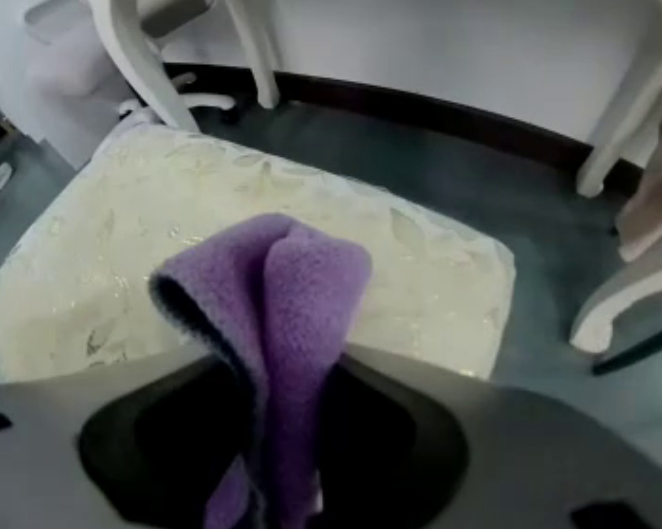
- closest between pixel (448, 48) and pixel (112, 230): Pixel (112, 230).
- pixel (226, 364) depth estimate: 4 inches.
- viewer distance to pixel (535, 217): 25 inches.
- Euclidean pixel (110, 148)–pixel (535, 217): 32 inches.
